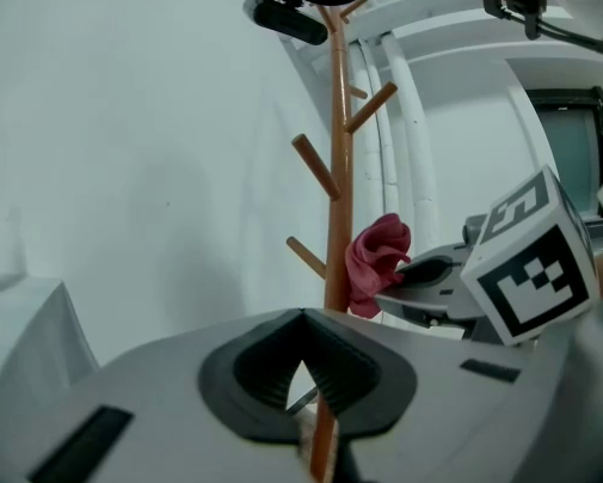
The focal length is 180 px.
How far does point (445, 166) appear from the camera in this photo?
0.51 m

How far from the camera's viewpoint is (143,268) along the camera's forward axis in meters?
0.25

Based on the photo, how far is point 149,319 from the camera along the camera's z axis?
25.3 cm

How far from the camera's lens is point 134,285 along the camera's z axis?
0.24 meters

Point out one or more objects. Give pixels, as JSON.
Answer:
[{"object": "cloth", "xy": [376, 258]}, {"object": "wooden coat rack pole", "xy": [337, 158]}]

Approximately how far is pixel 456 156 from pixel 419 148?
10.23 inches

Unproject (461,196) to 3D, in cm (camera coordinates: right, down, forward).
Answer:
(54.9, -14.1, 48.9)

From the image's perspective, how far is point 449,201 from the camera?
508mm

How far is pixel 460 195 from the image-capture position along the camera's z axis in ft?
1.61

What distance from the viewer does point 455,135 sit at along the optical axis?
1.592 feet

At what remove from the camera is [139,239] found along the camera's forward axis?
24.3cm

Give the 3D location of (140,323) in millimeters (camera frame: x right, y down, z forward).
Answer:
(-279, 150, 240)
